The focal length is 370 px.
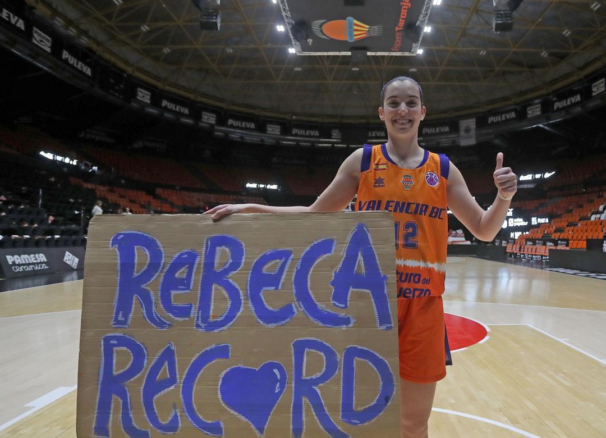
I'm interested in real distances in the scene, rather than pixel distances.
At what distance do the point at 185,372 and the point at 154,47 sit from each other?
17372 mm

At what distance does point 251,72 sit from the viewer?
19.5 meters

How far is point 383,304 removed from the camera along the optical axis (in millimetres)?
1043

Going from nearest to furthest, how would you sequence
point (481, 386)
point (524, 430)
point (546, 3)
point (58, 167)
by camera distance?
1. point (524, 430)
2. point (481, 386)
3. point (546, 3)
4. point (58, 167)

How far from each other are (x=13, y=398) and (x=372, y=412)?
9.42 feet

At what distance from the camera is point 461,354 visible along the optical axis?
141 inches

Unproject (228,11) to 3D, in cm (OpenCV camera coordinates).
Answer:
(-272, -762, 1365)

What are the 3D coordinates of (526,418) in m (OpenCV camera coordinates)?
(1.42, 1.27, 2.30)

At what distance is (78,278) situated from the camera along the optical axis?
919 centimetres

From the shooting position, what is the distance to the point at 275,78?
1927cm

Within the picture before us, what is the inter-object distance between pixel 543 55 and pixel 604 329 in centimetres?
1538

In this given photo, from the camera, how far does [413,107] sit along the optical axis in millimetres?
1331

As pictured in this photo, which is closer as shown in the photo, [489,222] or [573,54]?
[489,222]

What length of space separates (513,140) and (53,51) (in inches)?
907

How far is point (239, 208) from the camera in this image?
1.20 metres

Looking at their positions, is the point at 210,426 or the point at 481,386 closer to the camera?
the point at 210,426

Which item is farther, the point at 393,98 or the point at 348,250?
the point at 393,98

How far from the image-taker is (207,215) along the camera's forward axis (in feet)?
3.62

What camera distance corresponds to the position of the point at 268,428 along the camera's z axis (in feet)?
3.37

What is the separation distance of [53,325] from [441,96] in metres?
21.9

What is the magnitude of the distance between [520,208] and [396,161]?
22258 millimetres

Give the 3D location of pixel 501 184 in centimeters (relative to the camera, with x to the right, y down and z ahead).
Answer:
(68, -12, 124)

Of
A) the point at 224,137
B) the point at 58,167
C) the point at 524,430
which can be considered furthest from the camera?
the point at 224,137
